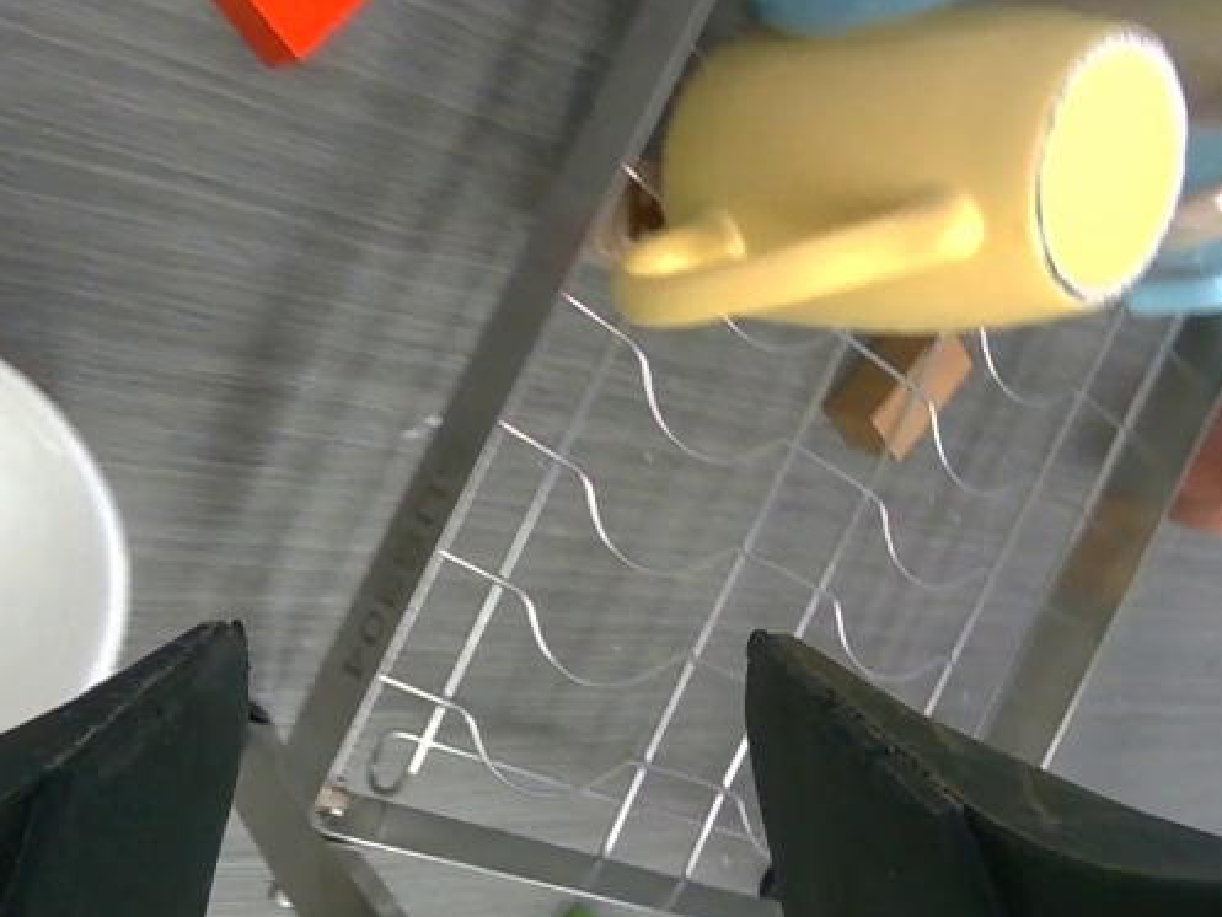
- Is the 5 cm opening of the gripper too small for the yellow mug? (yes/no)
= Yes.
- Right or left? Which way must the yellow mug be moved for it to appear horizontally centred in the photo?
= left
